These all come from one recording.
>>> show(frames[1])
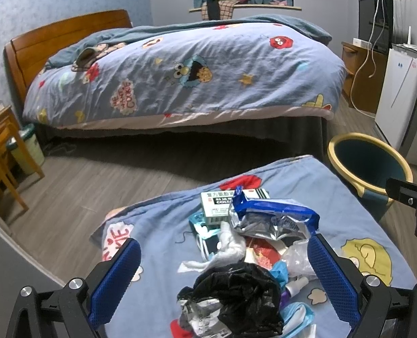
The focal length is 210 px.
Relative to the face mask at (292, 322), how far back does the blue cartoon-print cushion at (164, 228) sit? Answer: 18.3 cm.
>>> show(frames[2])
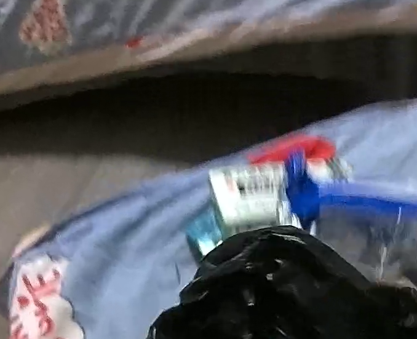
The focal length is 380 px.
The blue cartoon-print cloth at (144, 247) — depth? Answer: 32.1 cm.
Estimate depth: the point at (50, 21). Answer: 74.0 cm.
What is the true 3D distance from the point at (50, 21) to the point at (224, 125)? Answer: 46.3 cm.
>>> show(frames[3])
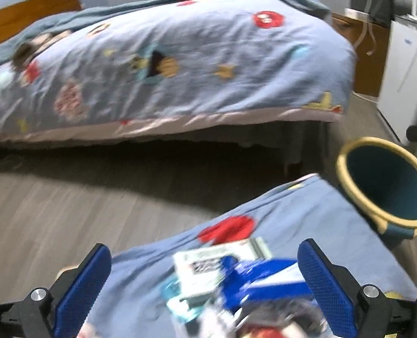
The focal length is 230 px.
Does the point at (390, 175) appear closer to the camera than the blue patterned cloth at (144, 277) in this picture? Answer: No.
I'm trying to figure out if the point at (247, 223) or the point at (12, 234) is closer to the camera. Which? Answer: The point at (247, 223).
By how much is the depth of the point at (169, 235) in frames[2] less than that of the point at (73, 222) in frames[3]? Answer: 34.9 cm.
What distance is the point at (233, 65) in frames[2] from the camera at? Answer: 70.8 cm.
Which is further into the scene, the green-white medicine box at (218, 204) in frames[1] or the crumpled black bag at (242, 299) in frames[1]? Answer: The green-white medicine box.
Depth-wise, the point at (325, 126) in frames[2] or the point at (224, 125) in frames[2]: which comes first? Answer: The point at (325, 126) in frames[2].
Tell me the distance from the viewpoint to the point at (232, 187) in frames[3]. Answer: 73.8 cm.
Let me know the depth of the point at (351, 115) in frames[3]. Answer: 103.9 cm.
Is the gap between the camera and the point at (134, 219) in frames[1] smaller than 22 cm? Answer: No.
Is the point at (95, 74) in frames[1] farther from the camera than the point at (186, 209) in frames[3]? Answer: Yes.
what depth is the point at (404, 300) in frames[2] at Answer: 11.4 cm.
